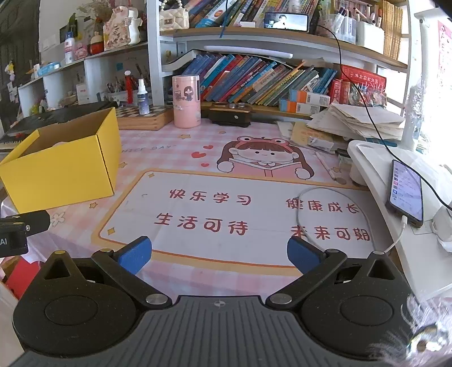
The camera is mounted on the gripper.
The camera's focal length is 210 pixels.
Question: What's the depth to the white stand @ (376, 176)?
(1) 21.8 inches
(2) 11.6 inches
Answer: (2)

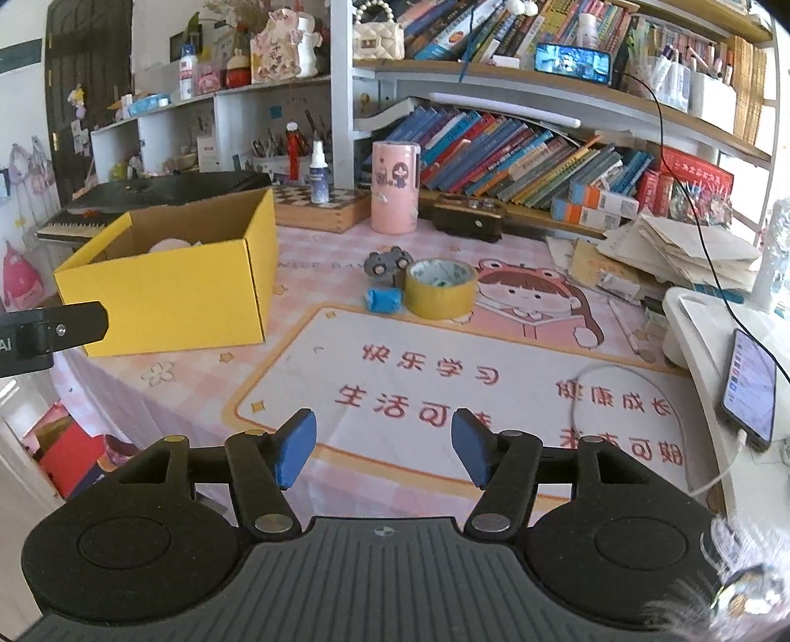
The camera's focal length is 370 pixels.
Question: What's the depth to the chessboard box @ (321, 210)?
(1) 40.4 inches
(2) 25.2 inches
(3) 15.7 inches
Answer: (2)

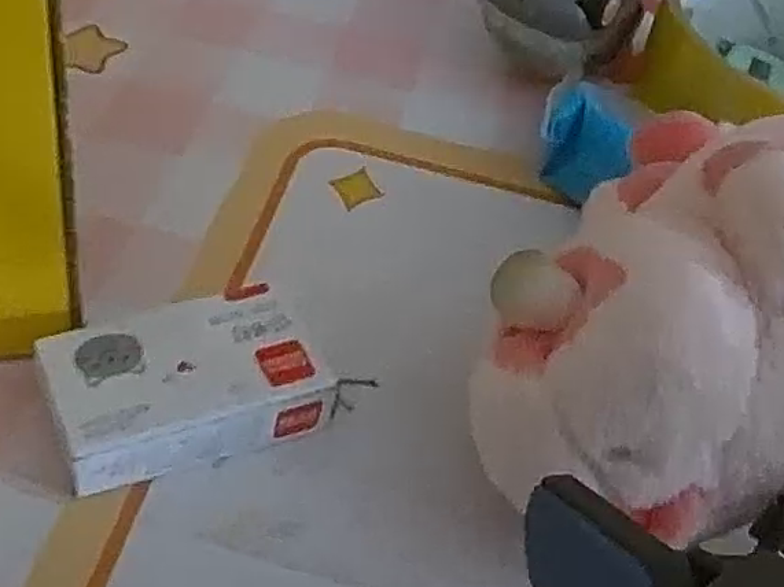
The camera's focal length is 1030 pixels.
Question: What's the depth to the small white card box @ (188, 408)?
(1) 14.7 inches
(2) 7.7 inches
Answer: (2)

